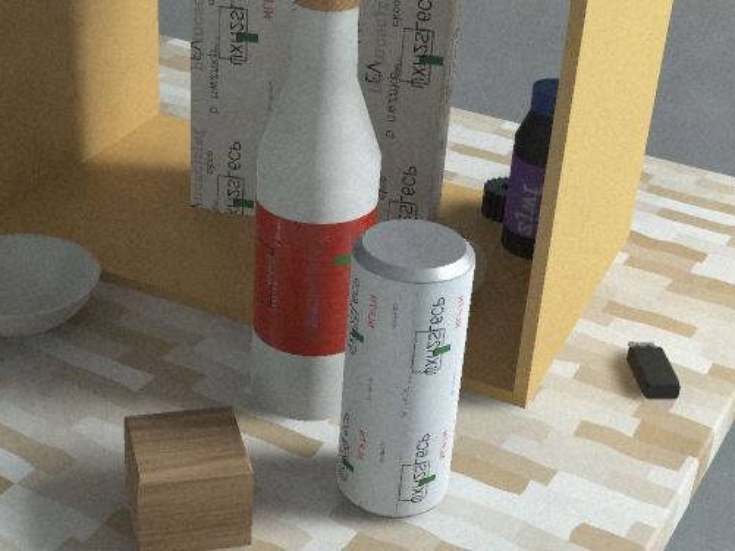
Input: Tell me the distance between the camera and the plug @ column 653, row 371.
1) 28 inches
2) 13 inches
3) 62 inches
Output: 1
Input: Checking: how far is the bottle @ column 313, row 200 from my camera right now?
1) 15 inches
2) 10 inches
3) 24 inches
Output: 3
Input: Of point column 11, row 312 and the can @ column 402, row 365, which has the smaller depth?
1) the can @ column 402, row 365
2) point column 11, row 312
Output: 1
Input: What is the depth value of point column 34, row 328?
1) 11 inches
2) 45 inches
3) 28 inches
4) 17 inches
Output: 3
Input: Is the block @ column 188, row 481 more distant from the camera than 9.8 inches?
1) No
2) Yes
Output: 2
Input: What is the depth value of point column 344, row 179?
1) 13 inches
2) 24 inches
Output: 2
Input: Kindly provide the distance between the plug @ column 653, row 371 and the bottle @ column 313, row 200.
1) 4 inches
2) 9 inches
3) 18 inches
4) 2 inches
Output: 2
